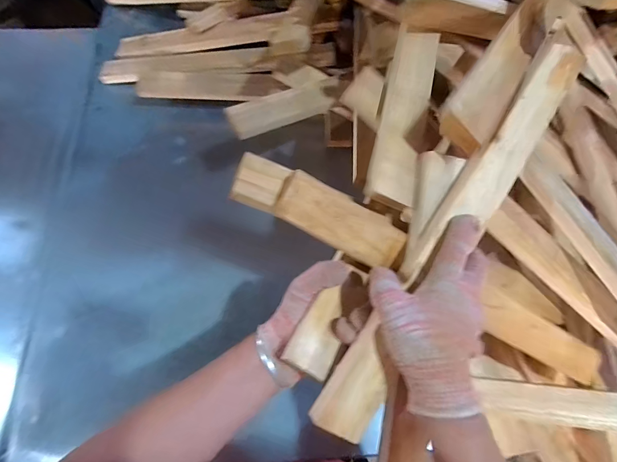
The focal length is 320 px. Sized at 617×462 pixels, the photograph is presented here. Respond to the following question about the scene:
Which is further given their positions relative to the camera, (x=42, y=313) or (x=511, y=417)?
(x=42, y=313)

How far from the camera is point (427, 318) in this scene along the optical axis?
270mm

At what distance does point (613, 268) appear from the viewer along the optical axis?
1.370ft

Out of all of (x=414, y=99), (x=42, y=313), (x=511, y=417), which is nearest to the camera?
(x=414, y=99)

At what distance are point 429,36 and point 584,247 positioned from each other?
13.47 inches

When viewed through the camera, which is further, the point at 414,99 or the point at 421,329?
the point at 414,99

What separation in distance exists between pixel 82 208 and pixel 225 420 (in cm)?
53.6

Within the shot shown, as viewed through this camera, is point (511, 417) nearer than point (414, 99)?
No

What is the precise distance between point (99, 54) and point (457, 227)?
0.846 meters

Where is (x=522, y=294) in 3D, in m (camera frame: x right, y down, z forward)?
(0.302, 0.090, 0.449)

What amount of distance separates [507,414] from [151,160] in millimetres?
774

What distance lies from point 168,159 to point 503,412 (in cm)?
73.8

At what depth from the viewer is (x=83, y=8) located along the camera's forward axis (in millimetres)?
1289

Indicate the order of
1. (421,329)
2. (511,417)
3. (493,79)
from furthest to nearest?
(511,417) > (493,79) > (421,329)

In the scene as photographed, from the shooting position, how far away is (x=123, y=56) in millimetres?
683

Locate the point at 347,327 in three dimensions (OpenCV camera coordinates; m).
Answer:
(0.039, 0.097, 0.317)

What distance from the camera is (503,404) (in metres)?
0.471

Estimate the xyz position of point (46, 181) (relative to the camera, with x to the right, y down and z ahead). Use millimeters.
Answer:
(-527, -100, 641)

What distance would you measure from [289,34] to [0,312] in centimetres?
68.1

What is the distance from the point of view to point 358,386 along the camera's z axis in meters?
0.296

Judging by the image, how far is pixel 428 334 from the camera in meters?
0.265

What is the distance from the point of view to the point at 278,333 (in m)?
0.341

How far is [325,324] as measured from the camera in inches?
12.81
